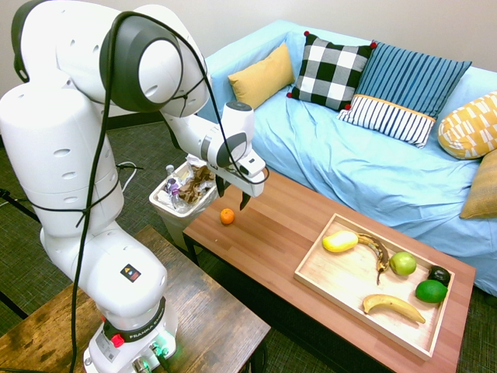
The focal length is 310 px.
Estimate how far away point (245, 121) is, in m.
0.78
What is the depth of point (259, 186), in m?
0.90
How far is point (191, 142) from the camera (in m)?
0.76
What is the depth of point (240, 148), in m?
0.77
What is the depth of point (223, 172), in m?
0.95
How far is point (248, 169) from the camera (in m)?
0.85
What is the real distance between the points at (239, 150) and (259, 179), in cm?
14.2
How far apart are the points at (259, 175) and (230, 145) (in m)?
0.17
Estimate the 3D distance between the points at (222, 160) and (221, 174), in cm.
21.5
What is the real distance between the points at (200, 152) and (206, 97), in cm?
23.5
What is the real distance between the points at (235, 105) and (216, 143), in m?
0.12
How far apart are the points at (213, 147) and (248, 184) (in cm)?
20.2
